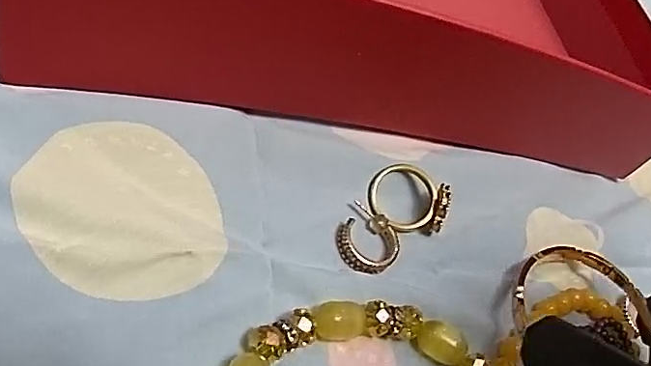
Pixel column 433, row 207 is 0.0in above the table.
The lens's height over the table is 5.1in.
